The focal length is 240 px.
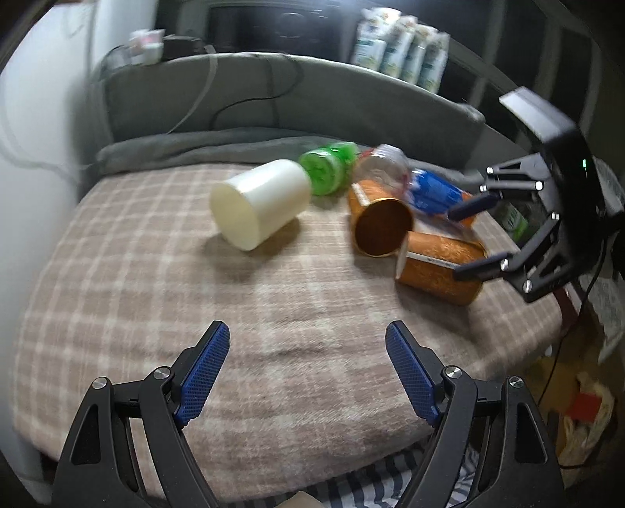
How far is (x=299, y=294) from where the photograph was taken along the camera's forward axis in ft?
0.711

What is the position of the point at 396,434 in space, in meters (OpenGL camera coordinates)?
(0.067, -0.133, -0.139)

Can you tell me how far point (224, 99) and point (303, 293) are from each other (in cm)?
36.2

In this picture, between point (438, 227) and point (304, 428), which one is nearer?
point (304, 428)

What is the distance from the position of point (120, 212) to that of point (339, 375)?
33.2 cm

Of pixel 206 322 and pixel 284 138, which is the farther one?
pixel 284 138

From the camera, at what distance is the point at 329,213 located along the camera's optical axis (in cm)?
31.7

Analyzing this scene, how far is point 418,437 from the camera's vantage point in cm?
13.8

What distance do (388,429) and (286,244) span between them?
207 mm

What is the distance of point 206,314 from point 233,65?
0.389 m

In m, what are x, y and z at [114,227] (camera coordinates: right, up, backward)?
(-0.249, 0.043, -0.233)

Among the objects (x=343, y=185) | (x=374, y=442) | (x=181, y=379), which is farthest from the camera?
(x=343, y=185)

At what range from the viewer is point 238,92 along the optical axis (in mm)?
329

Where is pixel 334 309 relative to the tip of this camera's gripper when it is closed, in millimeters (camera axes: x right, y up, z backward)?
(23, -9, -81)

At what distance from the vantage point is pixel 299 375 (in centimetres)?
16.4

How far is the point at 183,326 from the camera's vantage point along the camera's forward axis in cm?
17.3

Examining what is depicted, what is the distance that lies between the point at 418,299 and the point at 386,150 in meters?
0.221

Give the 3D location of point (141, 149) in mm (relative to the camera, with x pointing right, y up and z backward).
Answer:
(-290, 192, -312)

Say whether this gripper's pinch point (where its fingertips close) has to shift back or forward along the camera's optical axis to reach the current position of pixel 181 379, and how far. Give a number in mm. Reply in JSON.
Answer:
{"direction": "back", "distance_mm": 62}

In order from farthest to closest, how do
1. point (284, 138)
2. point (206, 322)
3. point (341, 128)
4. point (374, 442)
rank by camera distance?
1. point (341, 128)
2. point (284, 138)
3. point (206, 322)
4. point (374, 442)

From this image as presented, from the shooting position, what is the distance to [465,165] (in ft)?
1.618

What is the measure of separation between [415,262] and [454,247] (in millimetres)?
44

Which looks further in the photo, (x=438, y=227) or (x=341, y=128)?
(x=341, y=128)

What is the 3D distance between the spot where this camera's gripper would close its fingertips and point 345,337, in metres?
0.075

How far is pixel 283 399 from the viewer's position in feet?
0.490

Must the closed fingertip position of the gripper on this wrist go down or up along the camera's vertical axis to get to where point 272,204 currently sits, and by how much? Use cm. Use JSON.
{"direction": "up", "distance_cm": 8.7}

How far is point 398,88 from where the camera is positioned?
353 millimetres
